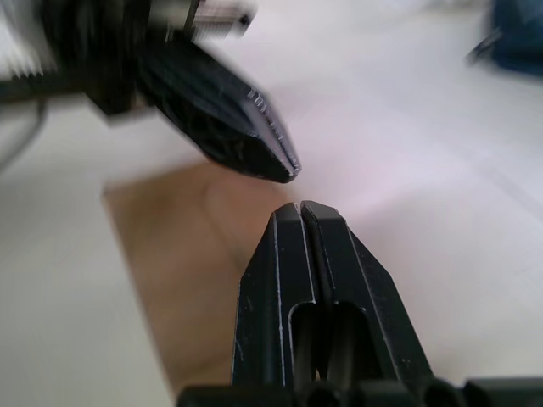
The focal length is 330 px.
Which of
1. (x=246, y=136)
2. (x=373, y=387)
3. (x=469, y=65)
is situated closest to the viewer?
(x=373, y=387)

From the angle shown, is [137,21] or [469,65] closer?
[137,21]

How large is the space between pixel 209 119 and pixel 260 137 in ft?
0.062

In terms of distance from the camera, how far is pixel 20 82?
10.9 cm

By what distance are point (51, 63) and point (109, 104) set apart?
23 millimetres

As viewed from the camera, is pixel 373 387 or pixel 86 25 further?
pixel 86 25

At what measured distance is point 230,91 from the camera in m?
0.110

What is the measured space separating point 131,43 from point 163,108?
0.084 ft

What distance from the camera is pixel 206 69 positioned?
116mm

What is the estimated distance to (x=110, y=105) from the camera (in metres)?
0.130

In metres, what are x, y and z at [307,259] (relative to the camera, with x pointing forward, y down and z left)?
(0.069, 0.012, -0.008)

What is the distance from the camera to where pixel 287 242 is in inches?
2.85

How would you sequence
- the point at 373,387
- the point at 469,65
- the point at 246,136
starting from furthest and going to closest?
the point at 469,65 > the point at 246,136 > the point at 373,387

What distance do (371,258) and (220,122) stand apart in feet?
0.224

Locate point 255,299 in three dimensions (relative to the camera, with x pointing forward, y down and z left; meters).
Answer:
(0.062, 0.018, 0.003)

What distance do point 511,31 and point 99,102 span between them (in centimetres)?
39.3

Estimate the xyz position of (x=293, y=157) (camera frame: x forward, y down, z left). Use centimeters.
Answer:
(12.0, -1.7, -0.8)

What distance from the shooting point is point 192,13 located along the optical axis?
0.431 ft

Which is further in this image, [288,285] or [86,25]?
[86,25]

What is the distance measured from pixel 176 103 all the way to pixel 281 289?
84 millimetres

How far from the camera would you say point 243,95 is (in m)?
0.110

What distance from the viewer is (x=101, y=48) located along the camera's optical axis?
0.387 feet

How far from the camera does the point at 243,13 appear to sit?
15.1 cm
